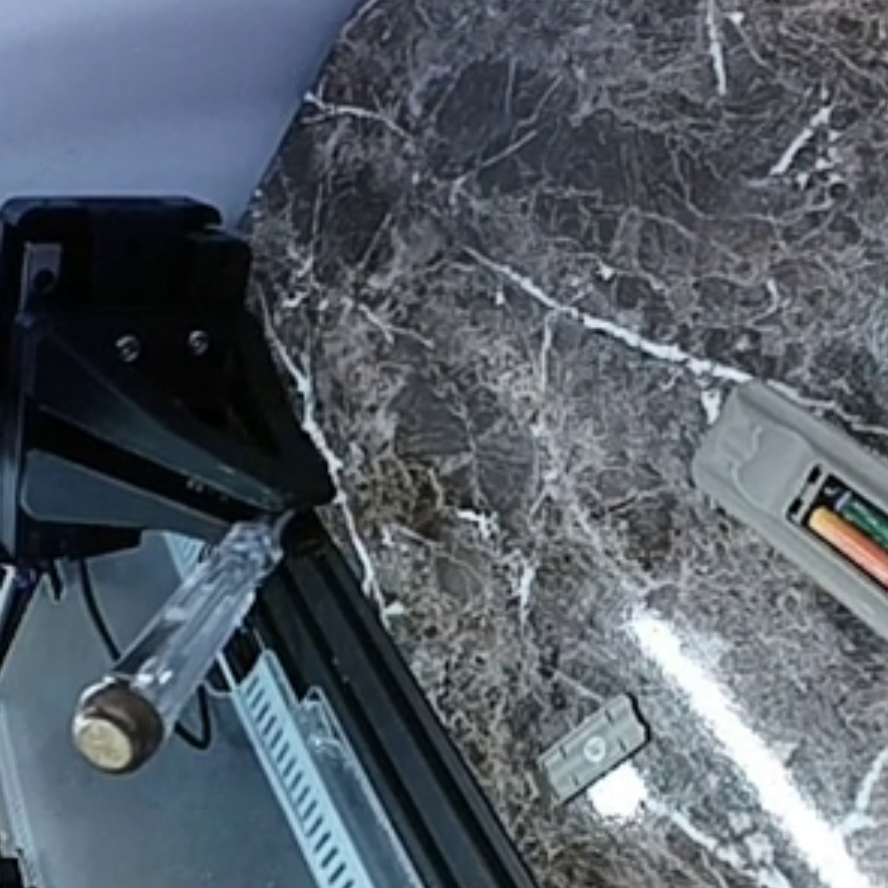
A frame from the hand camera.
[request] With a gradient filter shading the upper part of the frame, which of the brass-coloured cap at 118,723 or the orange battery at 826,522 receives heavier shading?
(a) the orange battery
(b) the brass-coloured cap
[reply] (a) the orange battery
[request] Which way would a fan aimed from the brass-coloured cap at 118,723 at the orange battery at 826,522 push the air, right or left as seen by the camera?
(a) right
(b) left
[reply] (a) right
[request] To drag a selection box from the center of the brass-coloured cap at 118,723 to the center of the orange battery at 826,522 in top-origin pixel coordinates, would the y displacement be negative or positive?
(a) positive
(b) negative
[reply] (b) negative
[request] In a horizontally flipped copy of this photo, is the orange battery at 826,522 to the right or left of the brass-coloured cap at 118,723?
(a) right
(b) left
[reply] (b) left
